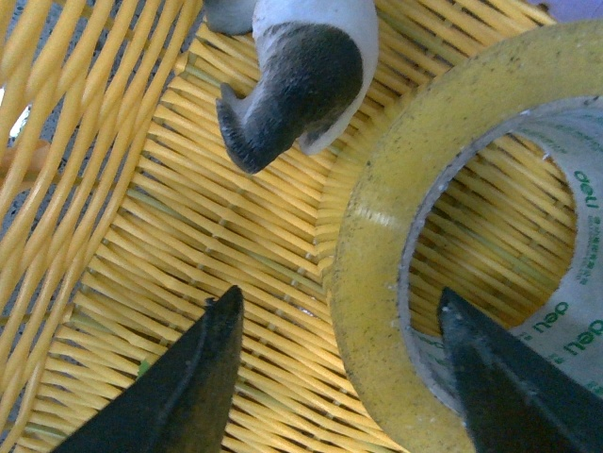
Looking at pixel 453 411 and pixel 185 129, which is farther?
pixel 185 129

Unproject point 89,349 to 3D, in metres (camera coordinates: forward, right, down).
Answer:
(0.127, -0.072, 0.040)

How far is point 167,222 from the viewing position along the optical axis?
4.84 inches

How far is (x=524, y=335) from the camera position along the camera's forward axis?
0.130 meters

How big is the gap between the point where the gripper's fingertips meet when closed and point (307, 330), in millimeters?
38

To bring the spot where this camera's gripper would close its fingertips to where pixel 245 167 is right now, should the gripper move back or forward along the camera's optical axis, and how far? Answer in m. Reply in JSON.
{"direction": "back", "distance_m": 0.020}

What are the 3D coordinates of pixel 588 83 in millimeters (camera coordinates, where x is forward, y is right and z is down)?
(76, 58, -30)

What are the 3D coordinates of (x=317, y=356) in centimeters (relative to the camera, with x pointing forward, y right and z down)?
(13.6, 0.6, 4.5)

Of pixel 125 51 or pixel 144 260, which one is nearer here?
pixel 125 51

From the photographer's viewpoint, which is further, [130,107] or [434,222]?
[434,222]

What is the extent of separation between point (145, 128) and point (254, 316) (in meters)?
0.071

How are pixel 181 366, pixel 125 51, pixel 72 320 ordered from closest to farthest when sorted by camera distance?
1. pixel 181 366
2. pixel 125 51
3. pixel 72 320

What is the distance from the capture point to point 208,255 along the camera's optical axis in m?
0.125

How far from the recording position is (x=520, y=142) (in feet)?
0.416

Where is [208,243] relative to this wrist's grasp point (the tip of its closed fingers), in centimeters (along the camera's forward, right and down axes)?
(2.2, -4.1, -1.5)

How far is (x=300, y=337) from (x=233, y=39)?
10.1 cm

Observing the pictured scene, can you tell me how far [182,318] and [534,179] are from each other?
0.130 meters

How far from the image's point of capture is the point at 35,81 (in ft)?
0.273

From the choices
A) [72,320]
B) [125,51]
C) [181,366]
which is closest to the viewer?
[181,366]

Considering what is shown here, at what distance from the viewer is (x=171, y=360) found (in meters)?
0.071

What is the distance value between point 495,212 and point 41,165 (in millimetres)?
138

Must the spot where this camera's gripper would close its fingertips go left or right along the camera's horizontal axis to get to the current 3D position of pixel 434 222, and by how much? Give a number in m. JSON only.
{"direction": "right", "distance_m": 0.036}

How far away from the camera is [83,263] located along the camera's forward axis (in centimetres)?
11.9

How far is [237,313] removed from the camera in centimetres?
9.2

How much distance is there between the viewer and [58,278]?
0.113 metres

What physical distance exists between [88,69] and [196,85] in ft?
0.106

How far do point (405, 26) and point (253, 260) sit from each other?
9.0 cm
